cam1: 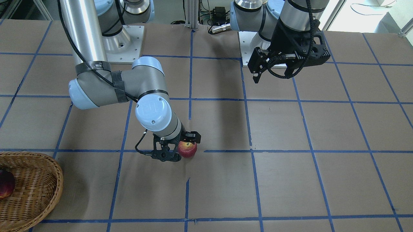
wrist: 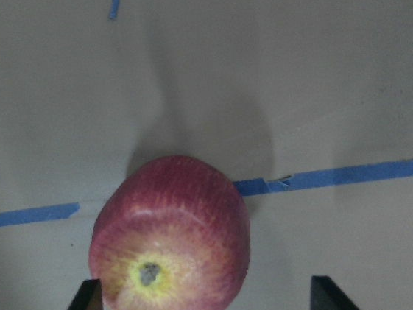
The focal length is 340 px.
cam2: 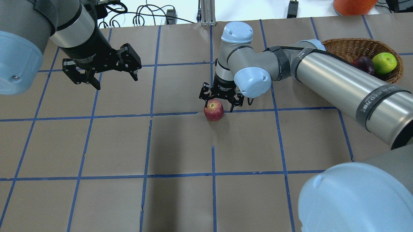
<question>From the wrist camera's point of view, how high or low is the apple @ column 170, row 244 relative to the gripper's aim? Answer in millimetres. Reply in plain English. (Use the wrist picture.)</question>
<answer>That's 29 millimetres up, gripper frame.</answer>
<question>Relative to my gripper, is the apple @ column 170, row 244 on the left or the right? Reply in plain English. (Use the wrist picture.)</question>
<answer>Left, as far as I can tell.</answer>
